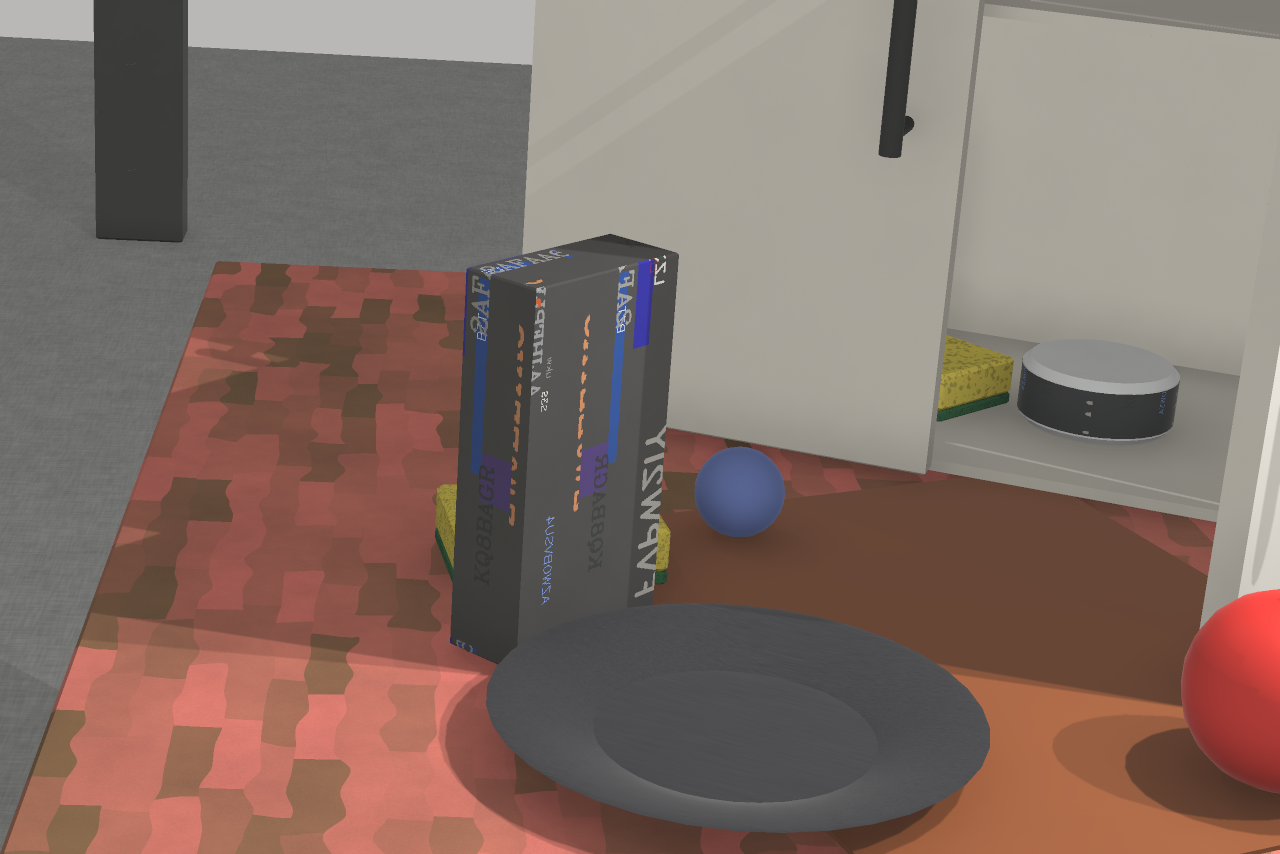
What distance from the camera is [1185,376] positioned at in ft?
4.55

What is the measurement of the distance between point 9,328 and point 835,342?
2.43m

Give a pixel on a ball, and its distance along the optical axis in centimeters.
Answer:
(739,492), 109.7 centimeters

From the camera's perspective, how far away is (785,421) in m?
1.23

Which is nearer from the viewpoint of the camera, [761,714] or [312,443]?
[761,714]

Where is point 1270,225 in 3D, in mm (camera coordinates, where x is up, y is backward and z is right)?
(78, -914, 244)

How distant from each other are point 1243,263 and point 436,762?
68.2cm

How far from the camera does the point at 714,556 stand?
109.8cm

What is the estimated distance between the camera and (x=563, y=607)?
0.98 metres

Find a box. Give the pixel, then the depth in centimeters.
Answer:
(560,438), 94.8 centimeters

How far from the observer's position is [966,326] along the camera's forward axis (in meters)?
1.44

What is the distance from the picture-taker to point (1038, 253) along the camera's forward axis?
1.42 metres

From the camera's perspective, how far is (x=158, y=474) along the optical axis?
1154 millimetres

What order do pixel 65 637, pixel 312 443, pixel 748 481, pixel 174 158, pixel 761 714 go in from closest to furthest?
pixel 761 714, pixel 748 481, pixel 312 443, pixel 65 637, pixel 174 158

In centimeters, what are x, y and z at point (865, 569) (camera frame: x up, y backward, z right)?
(-6.6, -109.5, 10.4)

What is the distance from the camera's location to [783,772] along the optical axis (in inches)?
35.14

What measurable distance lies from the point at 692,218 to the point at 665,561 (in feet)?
0.75

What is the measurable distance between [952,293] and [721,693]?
0.55 metres

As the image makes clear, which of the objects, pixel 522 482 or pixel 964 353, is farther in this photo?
pixel 964 353
